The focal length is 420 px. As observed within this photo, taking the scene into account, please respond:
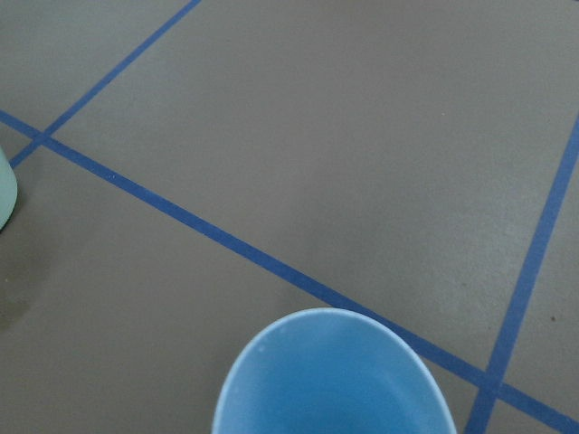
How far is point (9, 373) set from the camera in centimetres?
26.1

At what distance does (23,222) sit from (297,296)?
0.22m

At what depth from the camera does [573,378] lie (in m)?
0.24

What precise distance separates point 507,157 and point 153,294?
281mm

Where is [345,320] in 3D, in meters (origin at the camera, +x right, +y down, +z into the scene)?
(0.022, 0.041, 0.164)

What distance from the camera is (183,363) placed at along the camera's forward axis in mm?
258

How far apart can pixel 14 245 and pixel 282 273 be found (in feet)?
0.66

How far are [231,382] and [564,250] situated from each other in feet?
0.81

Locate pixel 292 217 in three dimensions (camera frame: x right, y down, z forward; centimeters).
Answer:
(0.2, 0.1, 30.7)

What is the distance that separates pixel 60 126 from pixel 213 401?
10.86 inches

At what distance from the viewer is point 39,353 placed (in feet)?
0.87

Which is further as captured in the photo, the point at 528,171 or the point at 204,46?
the point at 204,46

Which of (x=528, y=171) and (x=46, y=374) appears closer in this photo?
(x=46, y=374)

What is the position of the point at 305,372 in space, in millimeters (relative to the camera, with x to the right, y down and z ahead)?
(7, 67, 179)

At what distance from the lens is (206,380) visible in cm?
25.2

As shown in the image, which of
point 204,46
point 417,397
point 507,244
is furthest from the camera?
point 204,46

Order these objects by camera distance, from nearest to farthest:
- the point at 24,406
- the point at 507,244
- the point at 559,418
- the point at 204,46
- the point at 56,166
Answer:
1. the point at 559,418
2. the point at 24,406
3. the point at 507,244
4. the point at 56,166
5. the point at 204,46

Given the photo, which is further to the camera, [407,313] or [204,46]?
[204,46]

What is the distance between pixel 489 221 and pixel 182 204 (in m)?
0.23

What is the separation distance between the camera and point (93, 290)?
0.29 m

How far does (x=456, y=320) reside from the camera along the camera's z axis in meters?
0.26

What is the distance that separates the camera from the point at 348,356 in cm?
17.5

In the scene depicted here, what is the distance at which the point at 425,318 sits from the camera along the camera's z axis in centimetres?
26.3
